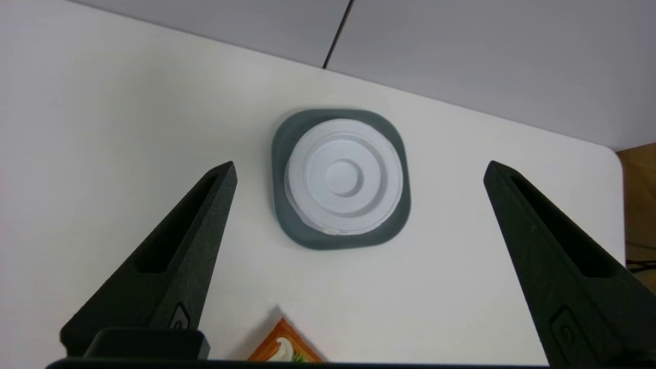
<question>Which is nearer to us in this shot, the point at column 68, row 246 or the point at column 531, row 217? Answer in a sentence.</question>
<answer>It's the point at column 531, row 217.</answer>
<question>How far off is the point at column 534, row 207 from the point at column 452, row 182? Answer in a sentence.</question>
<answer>I'd say 11.6 inches.</answer>
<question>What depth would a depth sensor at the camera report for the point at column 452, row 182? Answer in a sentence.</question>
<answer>I'd say 14.9 inches.</answer>
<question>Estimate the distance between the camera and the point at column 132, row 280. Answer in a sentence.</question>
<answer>That's 2.7 inches.</answer>
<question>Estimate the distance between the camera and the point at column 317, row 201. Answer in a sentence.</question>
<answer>The depth is 11.8 inches.</answer>
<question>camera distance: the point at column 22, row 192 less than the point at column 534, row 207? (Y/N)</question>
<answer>N</answer>
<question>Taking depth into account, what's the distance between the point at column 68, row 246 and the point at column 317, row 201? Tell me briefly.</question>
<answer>Roughly 8.4 inches in a straight line.</answer>
